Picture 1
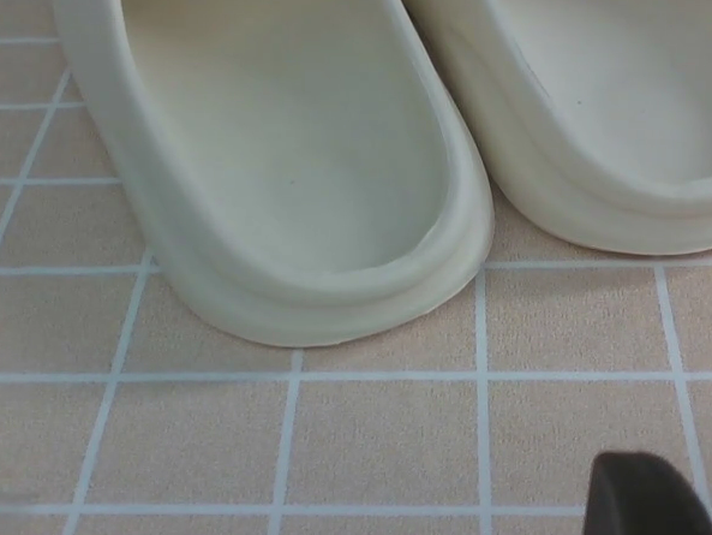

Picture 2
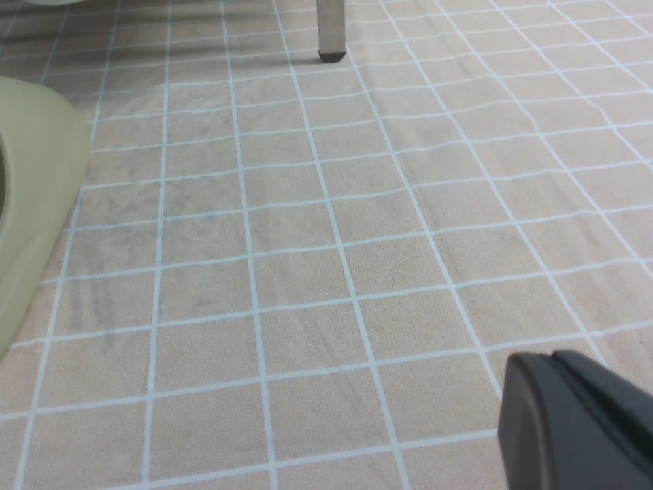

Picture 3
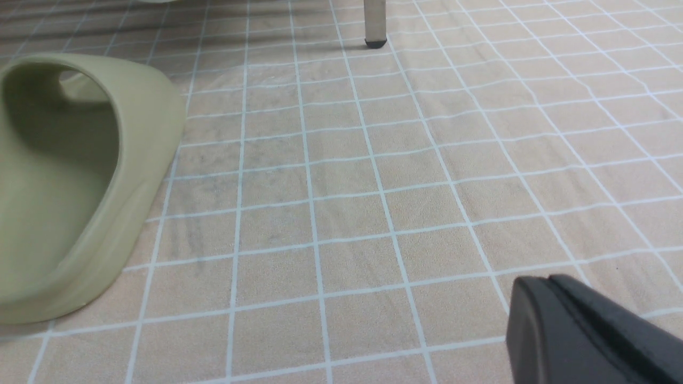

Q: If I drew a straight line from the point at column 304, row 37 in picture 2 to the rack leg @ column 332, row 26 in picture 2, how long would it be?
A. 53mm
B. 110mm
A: A.
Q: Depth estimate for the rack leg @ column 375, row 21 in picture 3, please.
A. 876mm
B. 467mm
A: B.
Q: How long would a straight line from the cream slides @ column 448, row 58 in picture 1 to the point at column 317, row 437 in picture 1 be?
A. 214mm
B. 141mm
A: B.
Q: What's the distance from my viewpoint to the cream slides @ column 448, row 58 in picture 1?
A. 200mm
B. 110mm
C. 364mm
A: C.
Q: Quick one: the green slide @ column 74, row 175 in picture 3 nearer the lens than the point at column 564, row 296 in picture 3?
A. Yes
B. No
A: B.
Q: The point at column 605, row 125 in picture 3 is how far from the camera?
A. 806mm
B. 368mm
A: B.
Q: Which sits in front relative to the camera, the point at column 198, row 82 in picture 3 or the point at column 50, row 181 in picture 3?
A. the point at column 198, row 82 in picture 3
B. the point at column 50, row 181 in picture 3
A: B.
